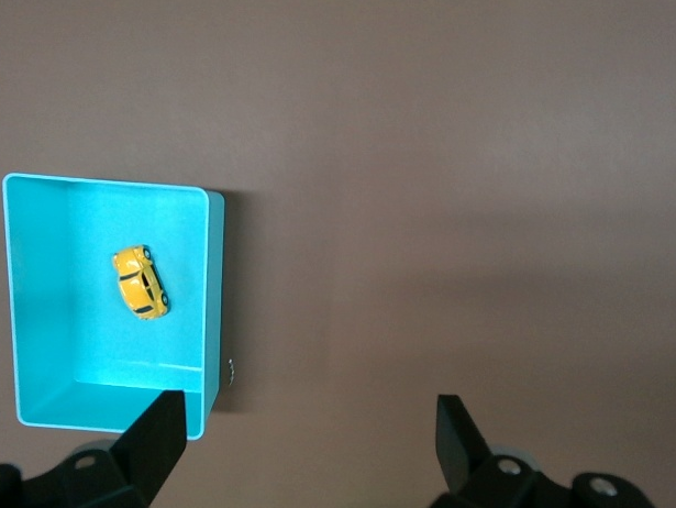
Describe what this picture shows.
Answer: A yellow toy car sits inside a light blue bin on a plain brownish surface, with two black gripper fingers visible at the bottom edge.
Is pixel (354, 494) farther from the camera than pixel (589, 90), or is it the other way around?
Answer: pixel (354, 494)
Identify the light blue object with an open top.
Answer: It is a rectangular plastic bin.
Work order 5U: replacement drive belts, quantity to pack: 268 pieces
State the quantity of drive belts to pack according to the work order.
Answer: The work order calls for 268 pieces.
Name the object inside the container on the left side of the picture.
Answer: A yellow toy car.
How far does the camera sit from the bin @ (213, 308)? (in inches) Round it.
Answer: ~22 inches
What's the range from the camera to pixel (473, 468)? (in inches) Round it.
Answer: ~4 inches
